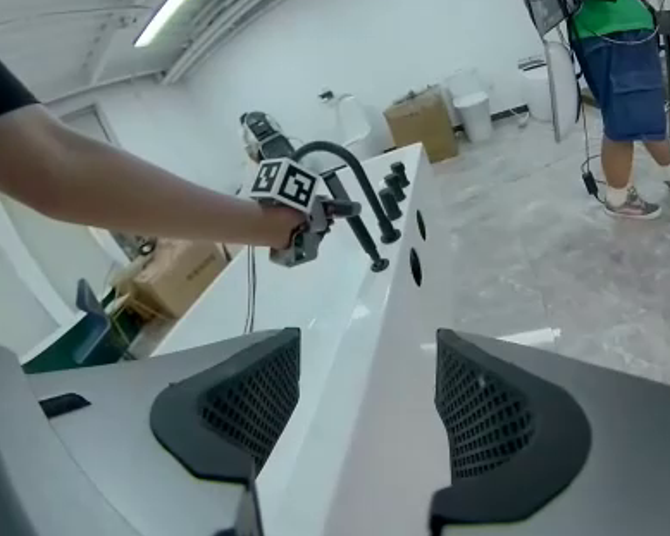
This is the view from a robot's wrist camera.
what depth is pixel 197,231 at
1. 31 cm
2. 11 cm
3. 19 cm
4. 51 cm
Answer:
1
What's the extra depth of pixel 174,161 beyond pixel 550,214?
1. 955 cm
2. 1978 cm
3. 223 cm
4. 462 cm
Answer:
3
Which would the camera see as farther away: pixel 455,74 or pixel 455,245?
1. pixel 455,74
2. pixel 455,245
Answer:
1
